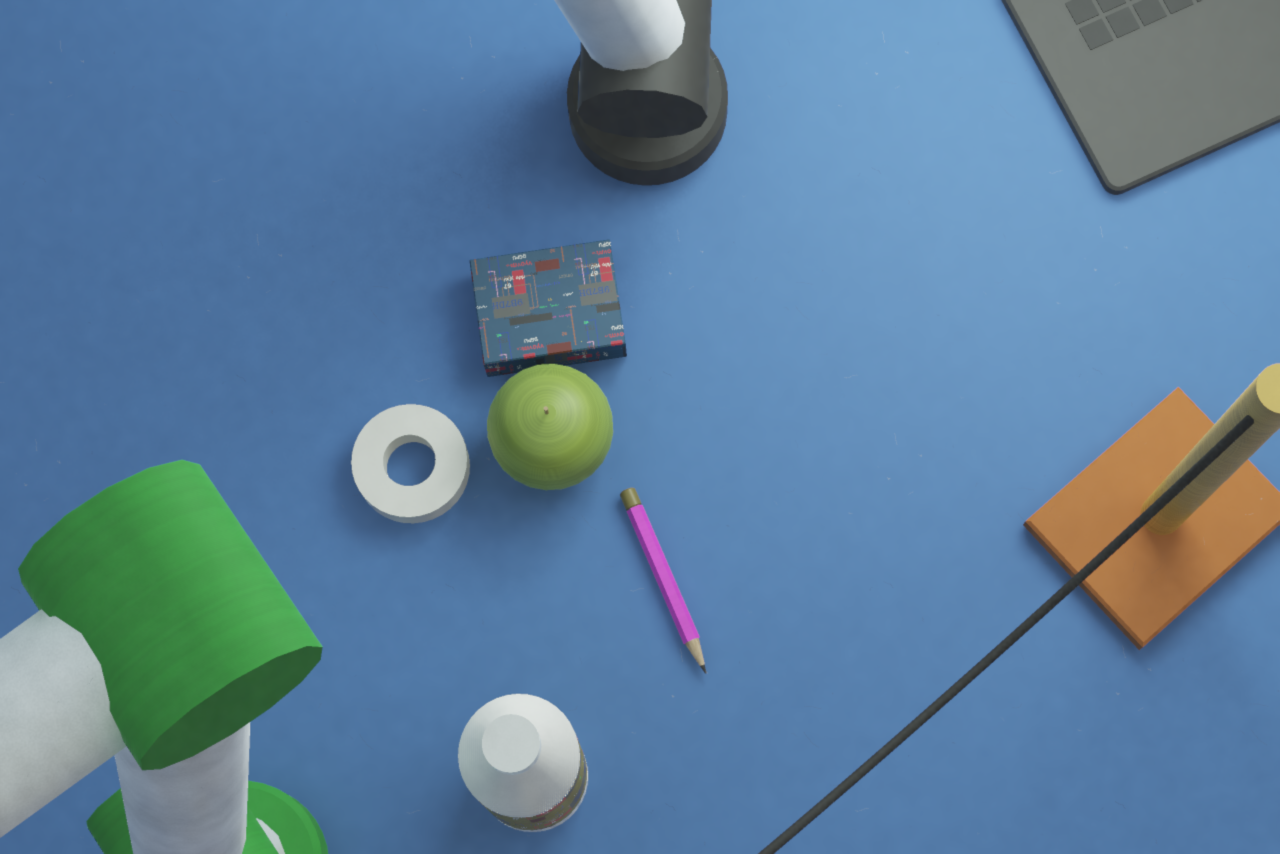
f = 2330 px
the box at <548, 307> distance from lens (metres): 1.41
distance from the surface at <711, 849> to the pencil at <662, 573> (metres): 0.16
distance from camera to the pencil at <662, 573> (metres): 1.39
